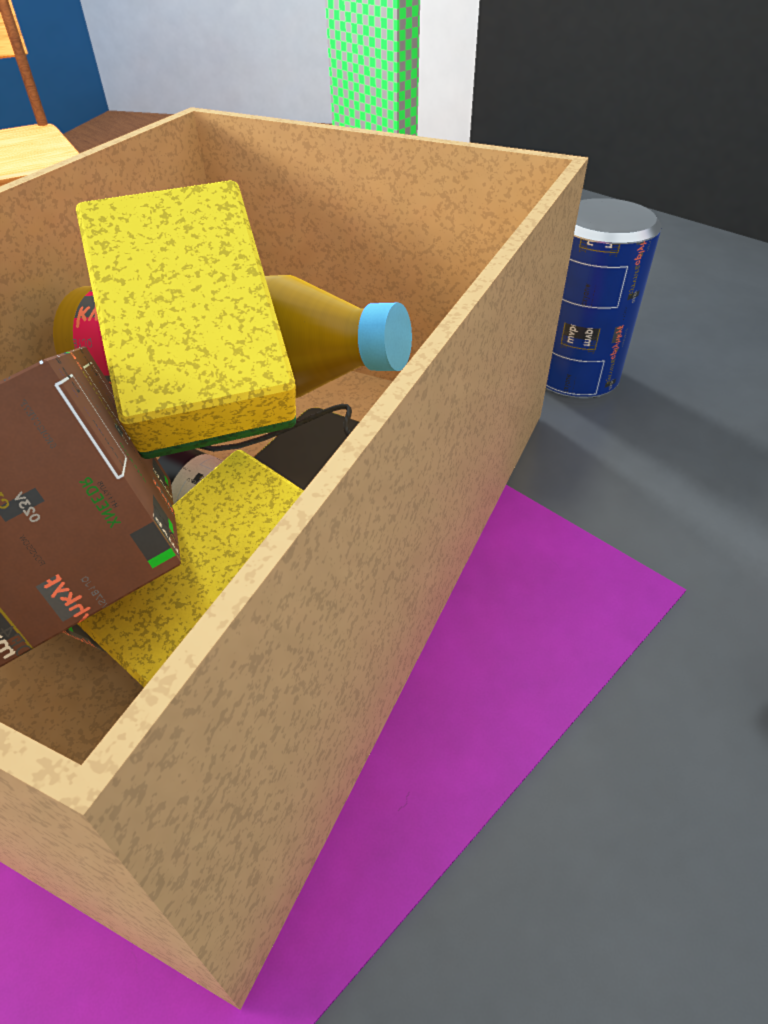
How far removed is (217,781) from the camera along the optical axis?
164 mm

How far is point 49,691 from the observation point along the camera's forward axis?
1.062 feet

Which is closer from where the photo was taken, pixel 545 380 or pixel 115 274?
pixel 115 274

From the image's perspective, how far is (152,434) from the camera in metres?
0.251

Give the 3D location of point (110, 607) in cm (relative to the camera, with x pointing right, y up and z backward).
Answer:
(-10.2, -3.6, -25.2)

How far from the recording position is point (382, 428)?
0.196m

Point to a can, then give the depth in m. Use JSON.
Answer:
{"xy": [601, 296], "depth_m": 0.438}

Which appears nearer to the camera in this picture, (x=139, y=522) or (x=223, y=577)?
(x=139, y=522)

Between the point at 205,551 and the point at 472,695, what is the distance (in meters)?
0.146

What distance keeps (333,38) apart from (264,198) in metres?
1.897

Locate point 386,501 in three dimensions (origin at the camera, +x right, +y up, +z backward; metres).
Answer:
(0.001, 0.003, -0.219)

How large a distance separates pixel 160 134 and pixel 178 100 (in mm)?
3870

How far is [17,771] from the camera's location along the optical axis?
12.3 centimetres

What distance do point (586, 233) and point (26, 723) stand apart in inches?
16.15

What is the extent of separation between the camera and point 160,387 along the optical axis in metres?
0.242

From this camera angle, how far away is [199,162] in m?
0.455

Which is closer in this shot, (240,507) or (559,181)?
(240,507)

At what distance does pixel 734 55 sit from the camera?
63.1 cm
